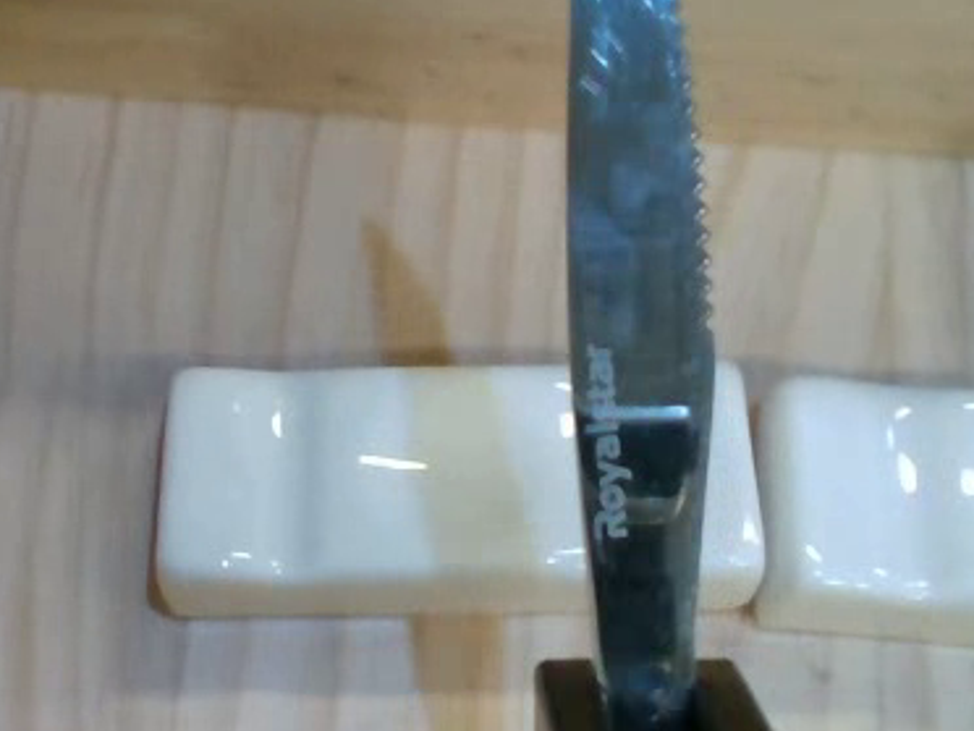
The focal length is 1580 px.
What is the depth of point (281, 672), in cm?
28.8
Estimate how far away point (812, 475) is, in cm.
27.6
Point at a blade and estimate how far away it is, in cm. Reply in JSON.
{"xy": [637, 268], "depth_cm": 15.6}
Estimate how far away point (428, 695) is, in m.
0.29
